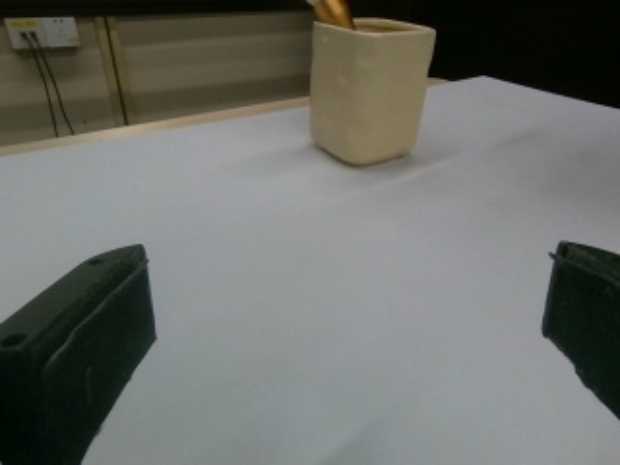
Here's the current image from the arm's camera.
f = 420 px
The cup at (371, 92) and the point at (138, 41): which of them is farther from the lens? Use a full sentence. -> Of the cup at (371, 92) and the point at (138, 41), the one with the larger depth is the point at (138, 41).
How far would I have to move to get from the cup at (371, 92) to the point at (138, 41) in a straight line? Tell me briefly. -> The cup at (371, 92) and the point at (138, 41) are 1279mm apart.
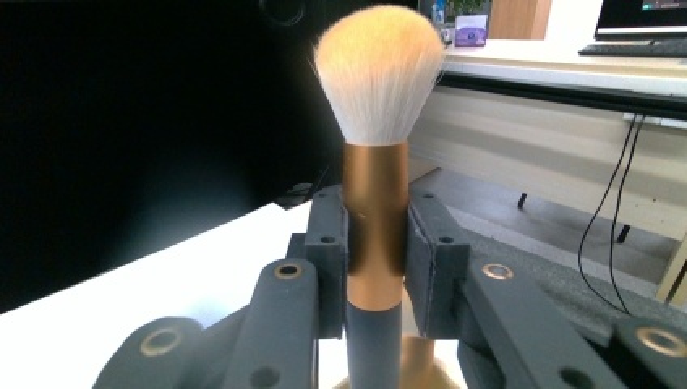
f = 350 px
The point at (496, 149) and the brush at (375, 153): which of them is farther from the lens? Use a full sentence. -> Of the point at (496, 149) and the brush at (375, 153), the one with the larger depth is the point at (496, 149).
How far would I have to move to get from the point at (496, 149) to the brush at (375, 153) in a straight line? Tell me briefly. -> The point at (496, 149) and the brush at (375, 153) are 1405mm apart.
